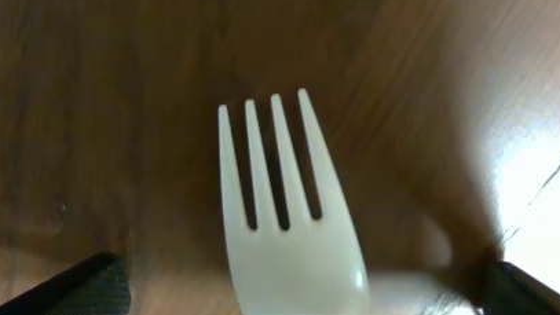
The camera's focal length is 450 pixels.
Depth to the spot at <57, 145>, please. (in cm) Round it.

The spot at <57, 145> lies at roughly 9 centimeters from the camera.

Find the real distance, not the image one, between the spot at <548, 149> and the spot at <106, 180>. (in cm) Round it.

A straight line from the spot at <548, 149> to the spot at <106, 180> would be 9 centimeters long.

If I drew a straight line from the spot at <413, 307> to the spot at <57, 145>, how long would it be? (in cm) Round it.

The vector from the spot at <413, 307> to the spot at <57, 145> has a length of 8 centimeters.

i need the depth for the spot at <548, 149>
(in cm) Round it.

From the viewpoint of this photo, the spot at <548, 149> is 8 centimeters away.

